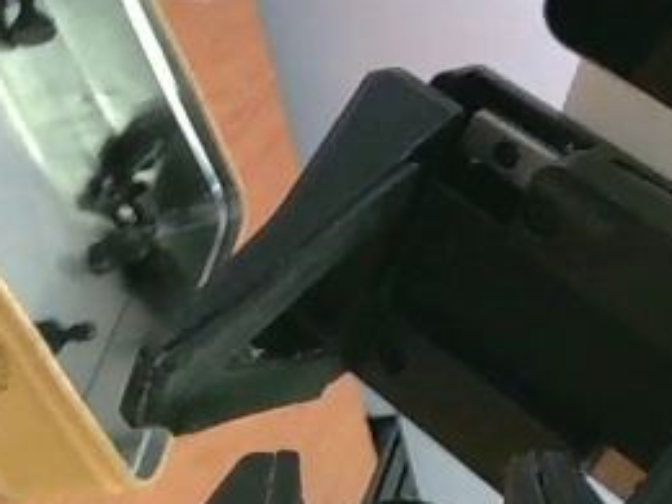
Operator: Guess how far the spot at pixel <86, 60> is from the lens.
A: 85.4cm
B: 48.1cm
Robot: B
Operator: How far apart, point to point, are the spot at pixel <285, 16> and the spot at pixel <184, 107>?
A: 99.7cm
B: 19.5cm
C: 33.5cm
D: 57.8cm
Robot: C
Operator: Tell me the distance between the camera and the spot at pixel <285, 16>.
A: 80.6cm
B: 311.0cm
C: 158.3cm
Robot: A
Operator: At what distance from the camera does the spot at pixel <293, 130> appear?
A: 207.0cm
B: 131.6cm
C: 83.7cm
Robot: C
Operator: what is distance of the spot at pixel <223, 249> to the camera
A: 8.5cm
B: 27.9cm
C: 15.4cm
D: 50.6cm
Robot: D
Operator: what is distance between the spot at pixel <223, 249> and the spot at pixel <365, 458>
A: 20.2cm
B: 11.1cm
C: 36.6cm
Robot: C
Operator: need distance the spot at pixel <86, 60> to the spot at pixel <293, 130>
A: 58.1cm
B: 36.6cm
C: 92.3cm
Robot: B
